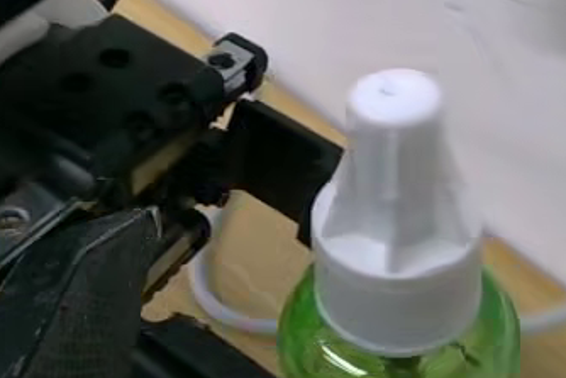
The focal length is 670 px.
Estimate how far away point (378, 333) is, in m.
0.101
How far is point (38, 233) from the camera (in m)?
0.112
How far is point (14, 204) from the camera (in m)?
0.114
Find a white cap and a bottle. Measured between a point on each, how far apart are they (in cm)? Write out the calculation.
White cap: pixel (395, 224), depth ≈ 9.2 cm
Bottle: pixel (395, 329), depth ≈ 10.0 cm
Gap across the image ≈ 1.7 cm
Depth gap = 10.0 - 9.2 = 0.8 cm
Total distance = √(gap across the image² + depth gap²) = √(1.7² + 0.8²) = 1.9 cm
